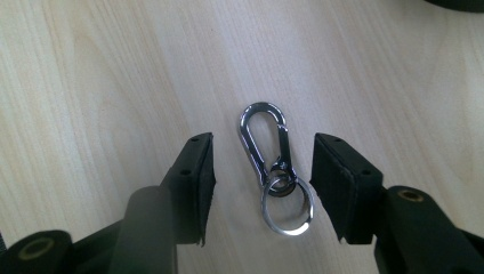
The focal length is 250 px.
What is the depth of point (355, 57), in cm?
13.3
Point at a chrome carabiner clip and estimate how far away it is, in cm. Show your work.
Position in the image: (281, 174)
Edge pixels: (258, 103), (295, 234)
Size in the image = √((295 − 258)² + (234 − 103)²) = 136 px
Actual size ≈ 7.2 cm
Depth = focal length × actual size ÷ size in the image = 250 × 7.2 ÷ 136 = 13.2 cm
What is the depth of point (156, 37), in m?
0.128
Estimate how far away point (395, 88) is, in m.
0.134
